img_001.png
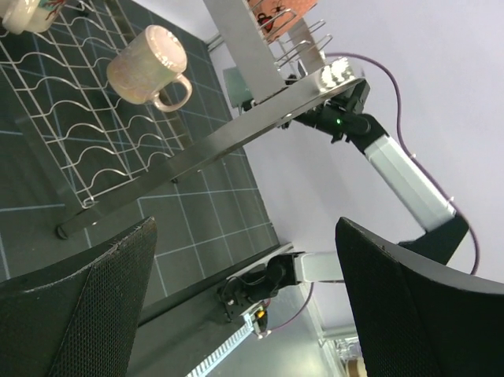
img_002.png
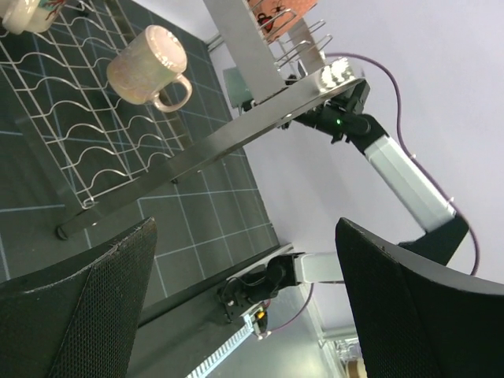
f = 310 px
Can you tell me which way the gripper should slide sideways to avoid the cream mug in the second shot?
right
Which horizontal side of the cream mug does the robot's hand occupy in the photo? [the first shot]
right
